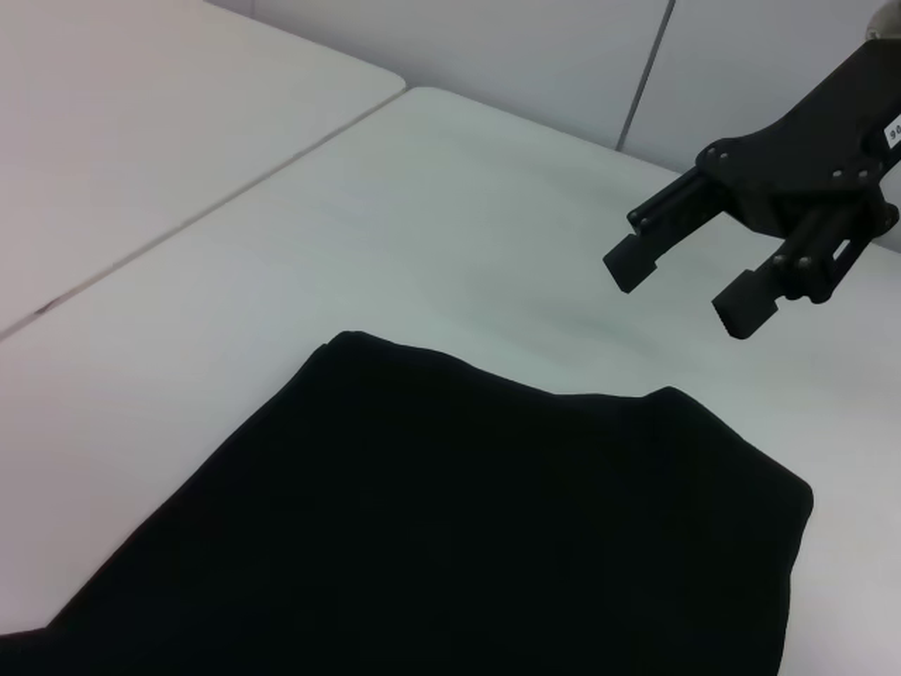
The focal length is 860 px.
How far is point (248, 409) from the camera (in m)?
0.407
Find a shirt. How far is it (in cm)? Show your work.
Position in the image: (451, 521)
Edge pixels: (162, 504), (811, 504)
Apparent size = 811 - 162 = 649 px
Actual size ~ 30.5 cm
Distance = focal length * actual size / apparent size = 860 * 30.5 / 649 = 40.4 cm
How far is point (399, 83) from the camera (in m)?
0.798
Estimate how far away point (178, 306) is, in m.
0.458
